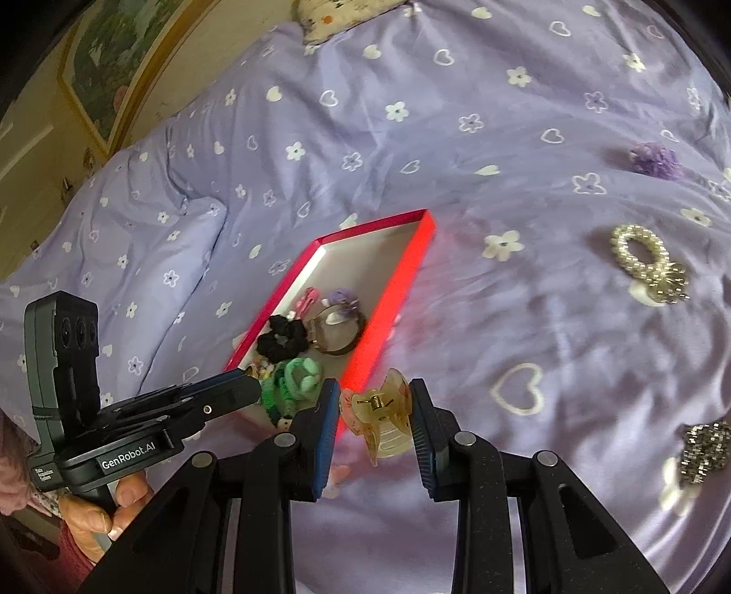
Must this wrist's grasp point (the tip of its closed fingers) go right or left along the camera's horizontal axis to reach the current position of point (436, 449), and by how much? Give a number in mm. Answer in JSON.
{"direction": "right", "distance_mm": 18}

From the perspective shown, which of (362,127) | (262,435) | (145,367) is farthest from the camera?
(145,367)

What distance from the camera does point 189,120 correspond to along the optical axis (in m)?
0.580

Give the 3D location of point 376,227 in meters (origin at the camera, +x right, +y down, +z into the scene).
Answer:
(0.007, -0.118, 0.372)

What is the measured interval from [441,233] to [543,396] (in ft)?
0.726

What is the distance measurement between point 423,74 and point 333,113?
0.194 metres

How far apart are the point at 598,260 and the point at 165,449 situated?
1.059 feet

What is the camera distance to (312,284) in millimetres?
402

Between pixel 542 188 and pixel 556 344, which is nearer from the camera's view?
pixel 556 344

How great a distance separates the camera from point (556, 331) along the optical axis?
0.171 meters

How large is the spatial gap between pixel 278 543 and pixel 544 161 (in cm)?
43.0

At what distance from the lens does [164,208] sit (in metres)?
0.743

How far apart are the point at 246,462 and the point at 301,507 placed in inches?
4.53

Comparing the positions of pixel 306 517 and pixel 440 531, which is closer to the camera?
pixel 440 531

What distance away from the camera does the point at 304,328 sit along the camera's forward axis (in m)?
0.309

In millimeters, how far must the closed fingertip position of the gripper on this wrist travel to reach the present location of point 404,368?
95

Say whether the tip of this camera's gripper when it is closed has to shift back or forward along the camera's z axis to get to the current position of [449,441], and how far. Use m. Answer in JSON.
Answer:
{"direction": "back", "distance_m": 0.050}

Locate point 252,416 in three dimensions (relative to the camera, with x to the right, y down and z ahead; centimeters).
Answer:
(-12.9, 11.2, 27.4)

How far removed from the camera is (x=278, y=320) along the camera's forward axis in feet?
1.092

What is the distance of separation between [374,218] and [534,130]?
30.8 centimetres

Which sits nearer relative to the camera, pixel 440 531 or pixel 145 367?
pixel 440 531

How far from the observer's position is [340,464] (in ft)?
0.617

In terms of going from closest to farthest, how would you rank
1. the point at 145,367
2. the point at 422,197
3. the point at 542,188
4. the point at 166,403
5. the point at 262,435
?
the point at 166,403 < the point at 262,435 < the point at 542,188 < the point at 422,197 < the point at 145,367

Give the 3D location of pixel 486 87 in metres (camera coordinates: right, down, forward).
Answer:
(0.204, -0.400, 0.346)

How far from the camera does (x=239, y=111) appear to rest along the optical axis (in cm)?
48.9

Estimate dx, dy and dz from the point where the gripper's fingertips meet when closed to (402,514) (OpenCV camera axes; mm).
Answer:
(17, 80, 3)

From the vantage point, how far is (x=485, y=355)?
191mm
